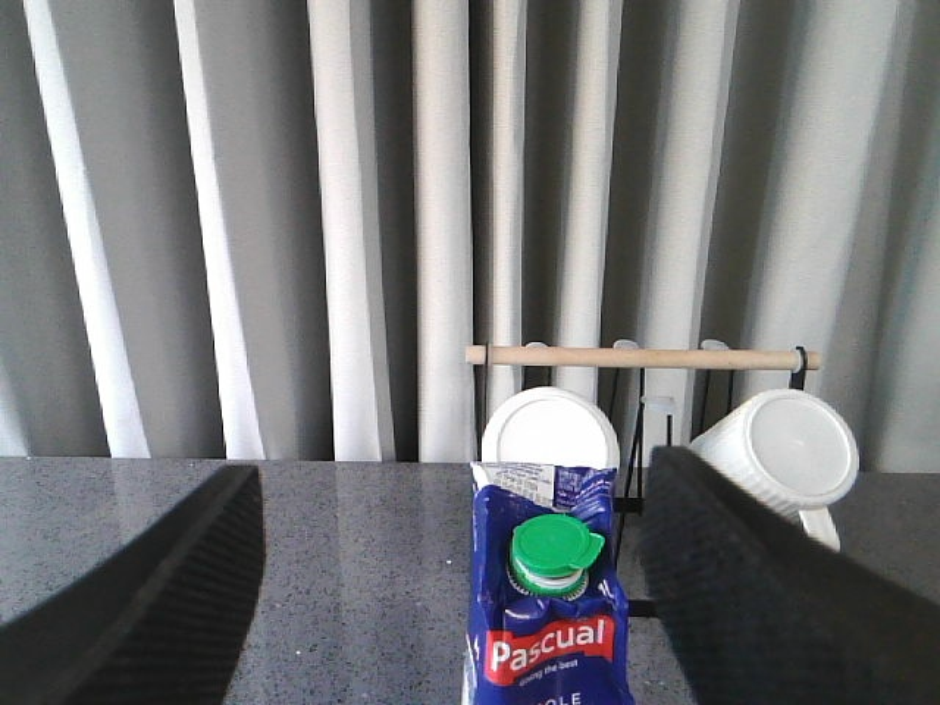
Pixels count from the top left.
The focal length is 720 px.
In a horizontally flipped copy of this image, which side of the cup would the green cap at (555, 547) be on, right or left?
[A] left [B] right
B
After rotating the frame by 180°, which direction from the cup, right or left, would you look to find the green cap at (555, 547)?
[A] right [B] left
A
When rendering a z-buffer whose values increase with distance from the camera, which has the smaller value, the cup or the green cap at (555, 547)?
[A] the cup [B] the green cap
B
